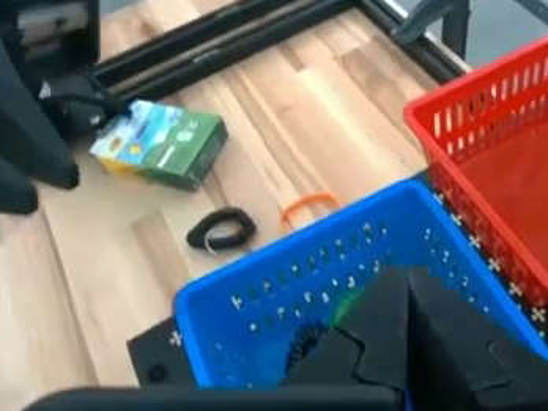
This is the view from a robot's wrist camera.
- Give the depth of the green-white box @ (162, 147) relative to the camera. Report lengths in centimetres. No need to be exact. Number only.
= 49
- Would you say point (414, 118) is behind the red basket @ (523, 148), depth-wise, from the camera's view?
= no
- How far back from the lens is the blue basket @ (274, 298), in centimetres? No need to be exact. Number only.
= 23
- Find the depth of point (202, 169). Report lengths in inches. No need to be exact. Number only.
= 19
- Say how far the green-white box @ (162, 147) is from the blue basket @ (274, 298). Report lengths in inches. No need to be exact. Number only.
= 12
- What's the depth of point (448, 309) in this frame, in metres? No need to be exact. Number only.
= 0.08
